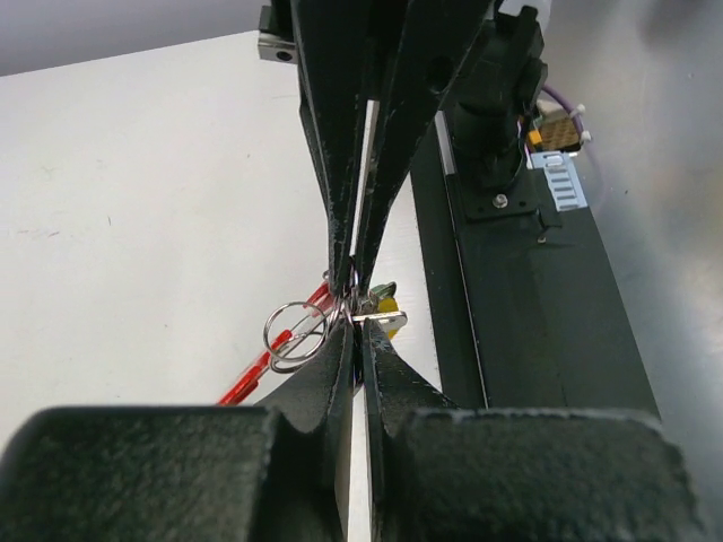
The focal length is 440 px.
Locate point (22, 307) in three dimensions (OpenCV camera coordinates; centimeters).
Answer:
(-36.4, 3.2, 46.7)

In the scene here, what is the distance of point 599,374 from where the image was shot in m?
0.360

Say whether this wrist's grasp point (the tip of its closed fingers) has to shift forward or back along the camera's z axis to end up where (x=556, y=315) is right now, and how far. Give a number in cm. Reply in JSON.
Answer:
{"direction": "forward", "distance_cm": 23.5}

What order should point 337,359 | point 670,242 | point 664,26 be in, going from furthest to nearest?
point 664,26 > point 670,242 > point 337,359

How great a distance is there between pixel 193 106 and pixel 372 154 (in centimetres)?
51.5

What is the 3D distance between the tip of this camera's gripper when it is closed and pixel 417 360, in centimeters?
25.4

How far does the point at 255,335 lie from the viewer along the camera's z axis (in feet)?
1.373

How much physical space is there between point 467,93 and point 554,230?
0.152 meters

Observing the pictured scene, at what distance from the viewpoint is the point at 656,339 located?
366 millimetres

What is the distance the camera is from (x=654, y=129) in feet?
1.485

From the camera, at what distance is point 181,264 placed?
463mm

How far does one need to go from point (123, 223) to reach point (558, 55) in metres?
0.536

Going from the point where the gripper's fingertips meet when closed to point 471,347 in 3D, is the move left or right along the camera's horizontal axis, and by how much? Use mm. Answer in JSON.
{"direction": "right", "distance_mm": 97}

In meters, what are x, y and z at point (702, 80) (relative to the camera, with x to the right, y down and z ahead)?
(0.362, -0.211, 0.469)

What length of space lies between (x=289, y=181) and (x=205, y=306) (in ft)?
0.536

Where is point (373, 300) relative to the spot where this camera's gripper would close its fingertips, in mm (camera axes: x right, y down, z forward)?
(5, -9, 14)

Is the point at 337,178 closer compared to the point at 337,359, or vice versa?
the point at 337,359

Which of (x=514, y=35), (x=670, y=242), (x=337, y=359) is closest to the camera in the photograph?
(x=337, y=359)

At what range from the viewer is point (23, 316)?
46.2 centimetres

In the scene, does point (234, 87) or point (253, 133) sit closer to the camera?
point (253, 133)

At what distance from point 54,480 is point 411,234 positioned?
0.423 m

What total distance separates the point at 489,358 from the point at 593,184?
20.8 cm

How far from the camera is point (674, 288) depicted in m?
0.382

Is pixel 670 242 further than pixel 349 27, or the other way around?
pixel 670 242

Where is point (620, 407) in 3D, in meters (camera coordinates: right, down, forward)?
(0.203, 0.102, 0.347)

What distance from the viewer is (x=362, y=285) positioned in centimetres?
15.7

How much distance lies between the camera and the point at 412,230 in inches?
17.54
